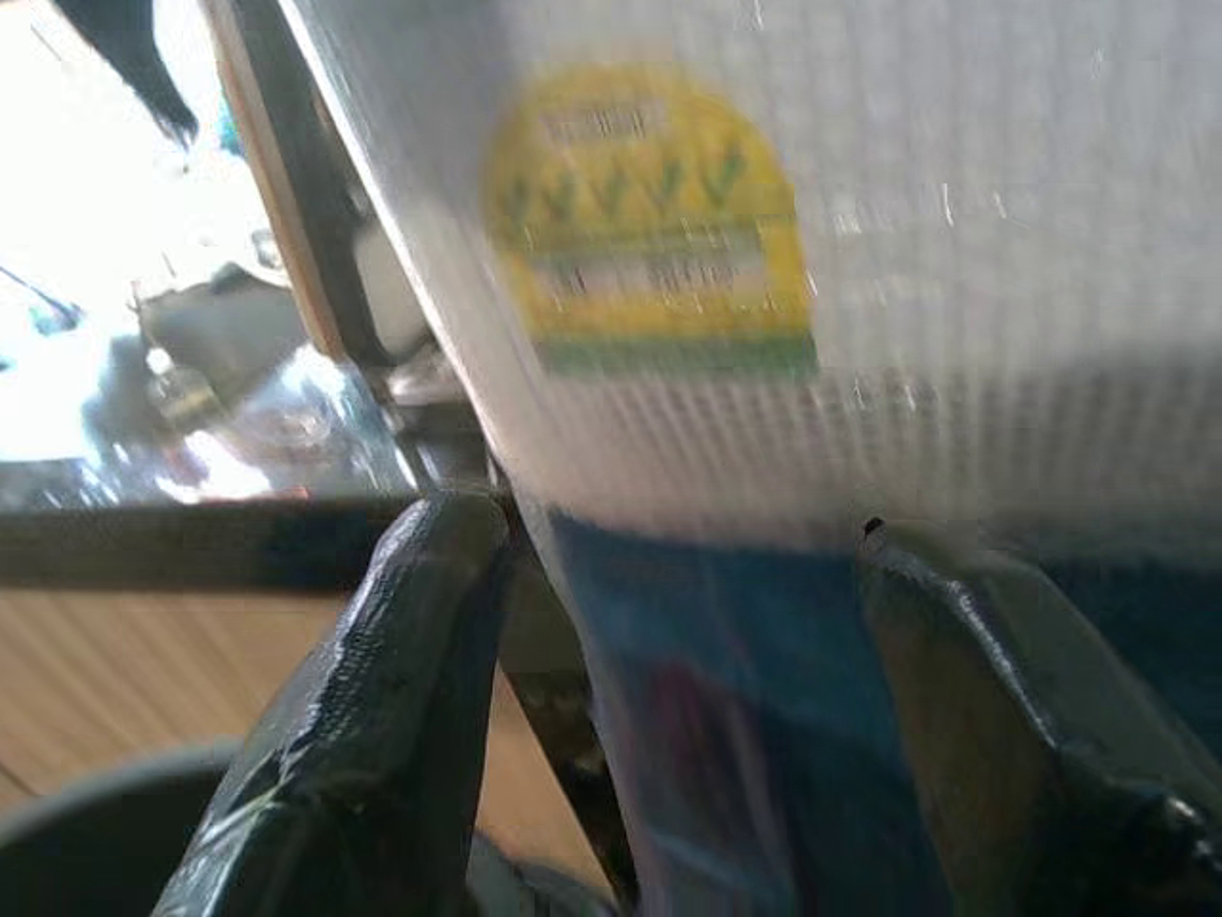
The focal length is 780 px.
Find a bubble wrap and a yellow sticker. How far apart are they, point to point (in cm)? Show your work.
Bubble wrap: at (1003, 167), depth ≈ 15.1 cm
Yellow sticker: at (642, 220), depth ≈ 18.3 cm
Difference in the image plane ≈ 6.9 cm
Depth difference = 18.3 - 15.1 = 3.2 cm
Distance = √(difference in the image plane² + depth difference²) = √(6.9² + 3.2²) = 7.6 cm
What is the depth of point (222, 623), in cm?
62.2
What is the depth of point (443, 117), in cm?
18.5
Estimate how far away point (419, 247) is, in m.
0.21
